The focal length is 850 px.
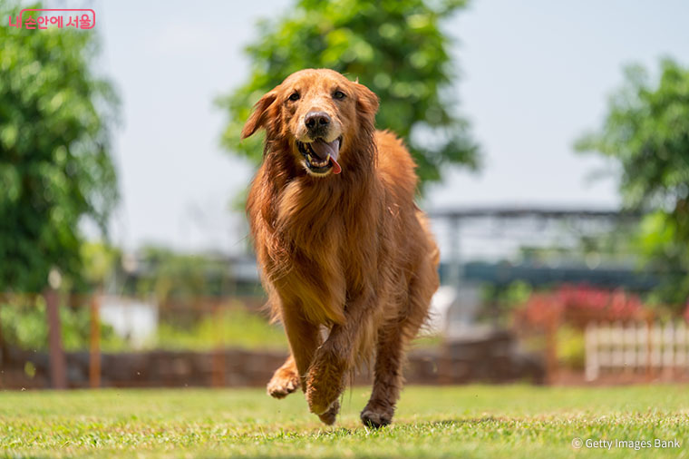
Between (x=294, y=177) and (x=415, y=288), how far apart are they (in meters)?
1.73

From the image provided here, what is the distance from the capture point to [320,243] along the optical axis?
543cm

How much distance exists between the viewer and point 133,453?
425 centimetres

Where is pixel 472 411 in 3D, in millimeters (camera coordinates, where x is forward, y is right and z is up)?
(7773, 1180, -1672)

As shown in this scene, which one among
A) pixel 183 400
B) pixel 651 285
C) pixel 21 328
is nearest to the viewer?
pixel 183 400

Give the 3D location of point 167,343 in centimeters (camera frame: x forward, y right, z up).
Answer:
(1862, -391, -251)

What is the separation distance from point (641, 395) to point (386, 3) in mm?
10105

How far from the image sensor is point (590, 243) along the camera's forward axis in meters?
52.7

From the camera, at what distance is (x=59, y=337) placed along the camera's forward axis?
51.3 feet

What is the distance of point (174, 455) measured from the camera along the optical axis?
4004 mm

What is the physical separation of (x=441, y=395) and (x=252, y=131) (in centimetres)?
946

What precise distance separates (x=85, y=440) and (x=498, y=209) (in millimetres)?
32635

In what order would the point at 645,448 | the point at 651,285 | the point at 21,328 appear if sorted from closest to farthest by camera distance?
1. the point at 645,448
2. the point at 21,328
3. the point at 651,285

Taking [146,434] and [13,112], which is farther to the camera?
[13,112]

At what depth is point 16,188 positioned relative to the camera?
621 inches

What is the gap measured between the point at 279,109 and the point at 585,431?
9.09 ft

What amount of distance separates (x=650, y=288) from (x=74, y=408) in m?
34.6

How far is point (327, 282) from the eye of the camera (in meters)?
5.49

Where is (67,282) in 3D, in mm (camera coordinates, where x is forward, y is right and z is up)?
(17938, -5879, -1126)

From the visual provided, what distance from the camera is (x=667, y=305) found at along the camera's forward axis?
942 inches

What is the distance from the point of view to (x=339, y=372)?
5457 mm

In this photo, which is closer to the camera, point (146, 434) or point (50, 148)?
point (146, 434)

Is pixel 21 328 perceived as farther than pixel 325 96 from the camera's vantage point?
Yes
